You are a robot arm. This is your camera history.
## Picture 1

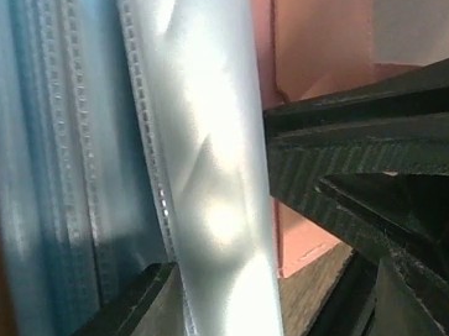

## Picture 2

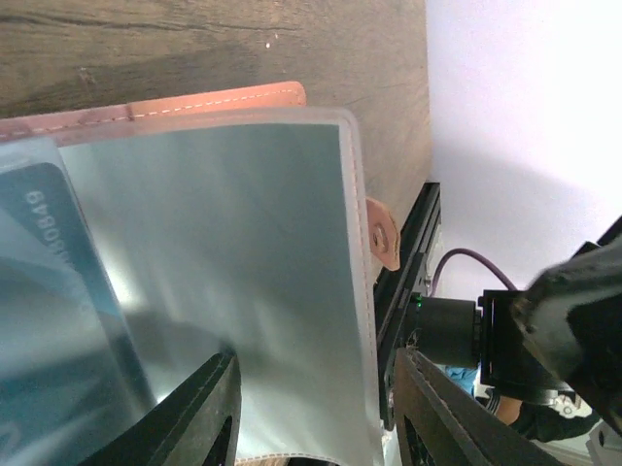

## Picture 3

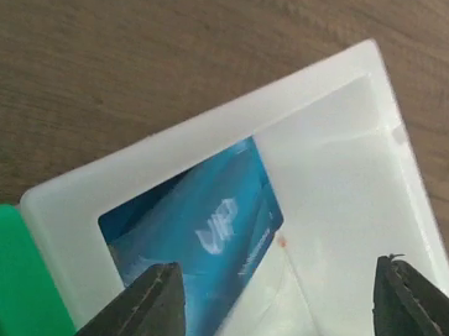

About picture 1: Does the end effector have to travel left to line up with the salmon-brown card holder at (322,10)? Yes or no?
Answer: No
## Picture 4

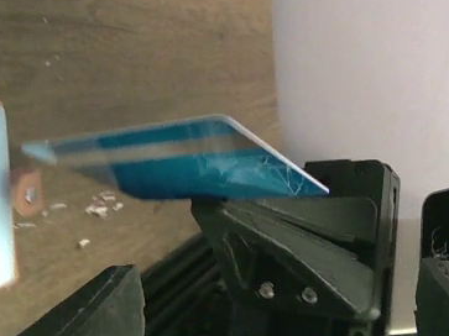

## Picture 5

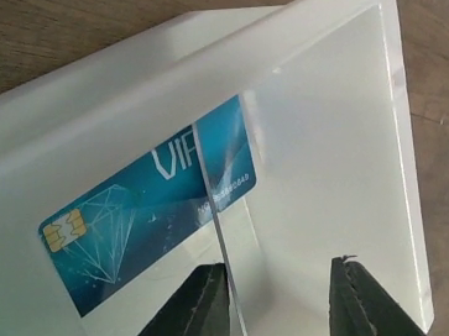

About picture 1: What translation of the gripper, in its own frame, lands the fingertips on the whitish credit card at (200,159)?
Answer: Relative to the gripper's fingertips, the whitish credit card at (200,159) is positioned 15 mm to the left, 25 mm up and 8 mm forward.
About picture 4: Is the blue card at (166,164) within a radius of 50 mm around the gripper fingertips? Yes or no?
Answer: No
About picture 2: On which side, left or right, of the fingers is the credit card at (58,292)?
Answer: In the photo, the credit card at (58,292) is found to the left of the gripper.
